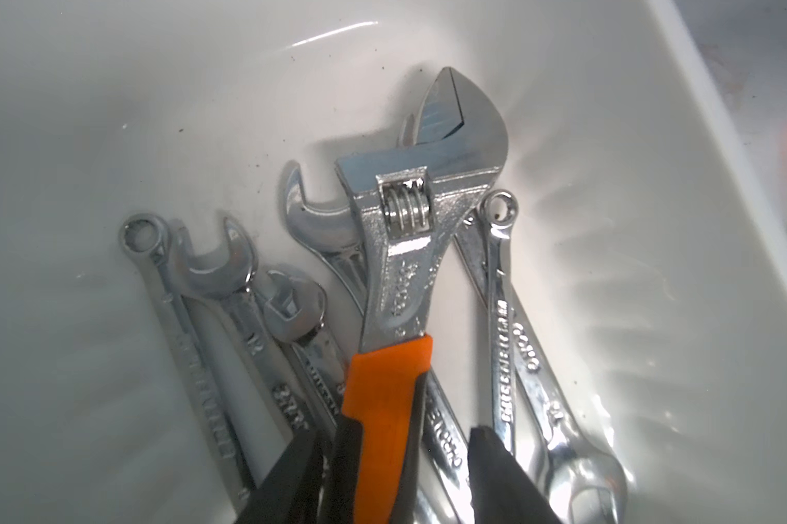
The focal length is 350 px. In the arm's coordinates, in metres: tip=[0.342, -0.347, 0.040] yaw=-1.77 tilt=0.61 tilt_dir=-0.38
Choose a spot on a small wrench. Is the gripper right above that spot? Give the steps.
Small wrench: pixel (144, 233)
Going straight down, the gripper lands at: (394, 432)
Gap right in the picture ≈ -0.080 m
Gap up in the picture ≈ 0.054 m
Picture right, in the arm's axes = (cos(yaw), sin(yaw)) = (cos(-1.77), sin(-1.77)) = (-0.198, -0.980)
Picture up, in the arm's axes = (-sin(yaw), cos(yaw)) = (0.980, -0.198)
Move = gap right · picture right + gap up · picture up = -0.080 · (-0.198, -0.980) + 0.054 · (0.980, -0.198) = (0.069, 0.068) m
New position = tip + move = (0.342, -0.347) + (0.069, 0.068) = (0.411, -0.279) m
Distance to move = √(0.069² + 0.068²) = 0.097 m
Lined up (within 0.02 m)? 0.097 ≥ 0.02, so no
